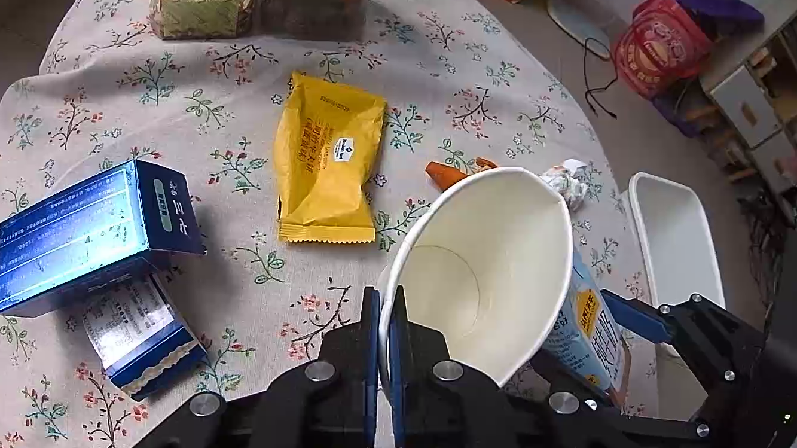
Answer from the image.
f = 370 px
- distant one of the blue box at pixel (91, 232), the worktop at pixel (247, 63): the worktop
- estimated width of the yellow wrapper at pixel (330, 164): 0.07 metres
- farther target (the yellow wrapper at pixel (330, 164), the paper cup at pixel (485, 268)): the yellow wrapper
